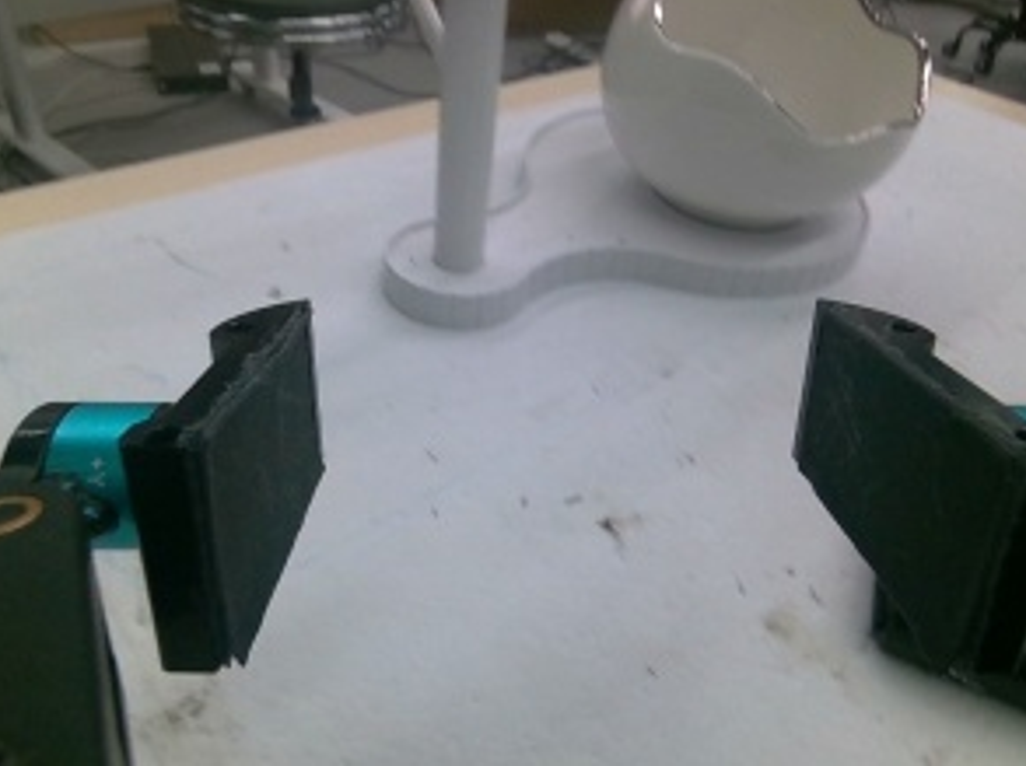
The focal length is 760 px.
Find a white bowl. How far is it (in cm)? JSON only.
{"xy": [723, 117], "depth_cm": 28.1}
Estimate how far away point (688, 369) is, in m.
0.276
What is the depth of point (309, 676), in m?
0.173
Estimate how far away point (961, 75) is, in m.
2.807
